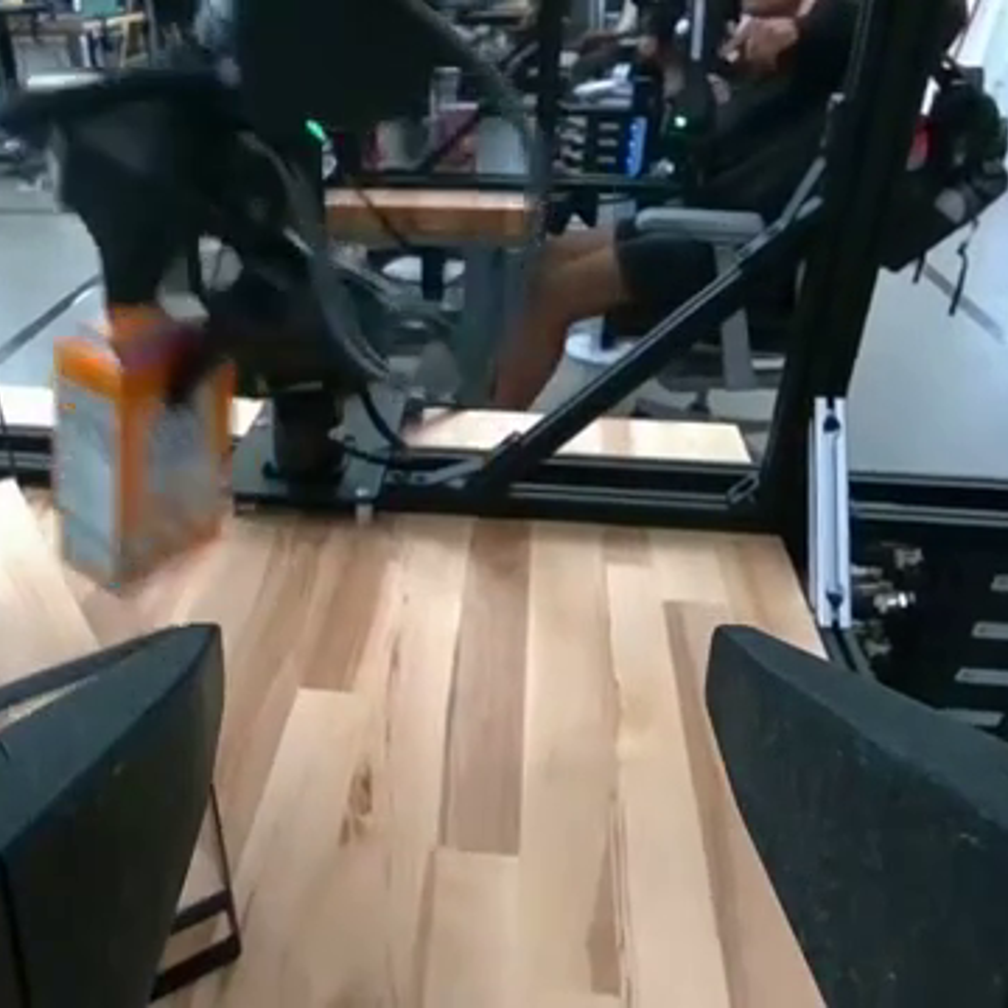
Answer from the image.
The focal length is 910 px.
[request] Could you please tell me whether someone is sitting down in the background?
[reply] Yes, someone is seated.
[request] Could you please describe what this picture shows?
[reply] A robot arm holds an orange and white box above a wooden tabletop in a workshop, with two dark gripper fingers in the foreground and a seated person behind a black metal frame.
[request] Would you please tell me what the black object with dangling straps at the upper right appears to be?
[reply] It appears to be a black backpack or bag.
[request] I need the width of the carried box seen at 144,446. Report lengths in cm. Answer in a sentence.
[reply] Width-wise, the carried box seen at 144,446 comes in at 8.1 centimetres.
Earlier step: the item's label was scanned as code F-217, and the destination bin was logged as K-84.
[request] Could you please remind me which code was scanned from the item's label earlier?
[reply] The code scanned from the item's label was F-217.
